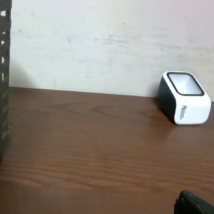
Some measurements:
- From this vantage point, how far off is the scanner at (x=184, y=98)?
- About 19.0 inches
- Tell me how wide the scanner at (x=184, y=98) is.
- About 4.8 inches
